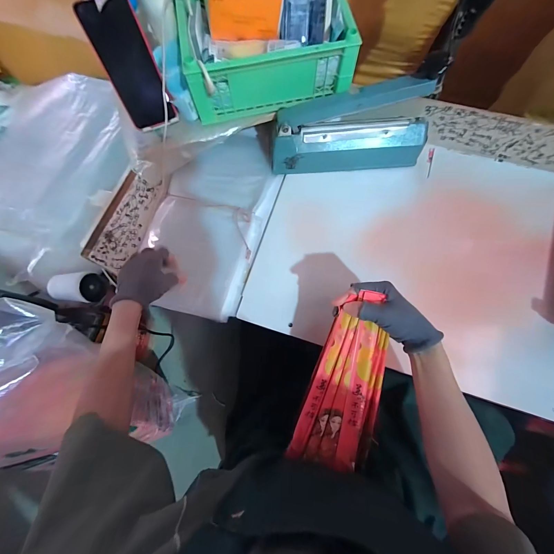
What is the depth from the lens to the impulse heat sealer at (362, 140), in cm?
51.1
